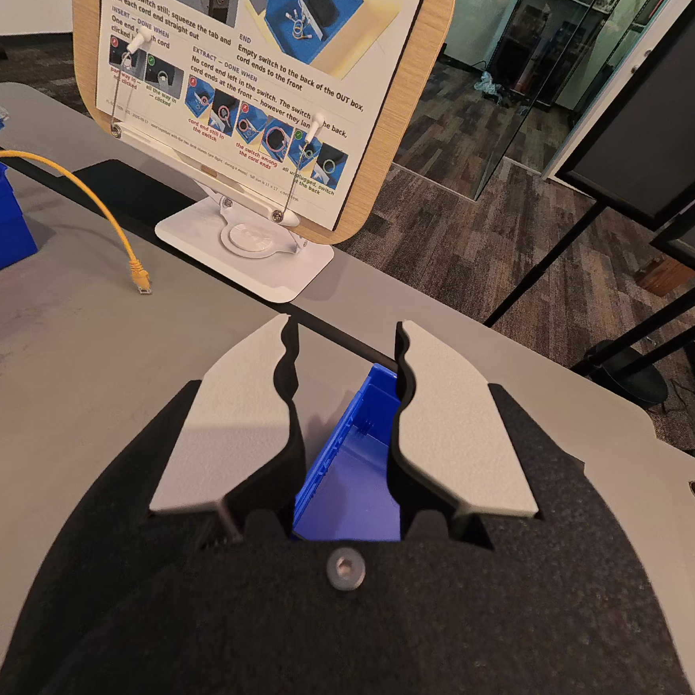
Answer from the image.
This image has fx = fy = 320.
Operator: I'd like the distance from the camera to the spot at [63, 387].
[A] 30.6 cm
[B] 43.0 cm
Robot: [A]
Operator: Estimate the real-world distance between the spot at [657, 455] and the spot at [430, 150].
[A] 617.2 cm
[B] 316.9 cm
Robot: [B]
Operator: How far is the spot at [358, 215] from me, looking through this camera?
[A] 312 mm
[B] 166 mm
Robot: [A]
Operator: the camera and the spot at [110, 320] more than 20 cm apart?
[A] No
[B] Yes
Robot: [B]
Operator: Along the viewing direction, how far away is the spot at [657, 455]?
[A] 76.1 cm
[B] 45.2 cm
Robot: [B]
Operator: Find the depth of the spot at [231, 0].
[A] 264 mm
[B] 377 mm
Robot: [A]
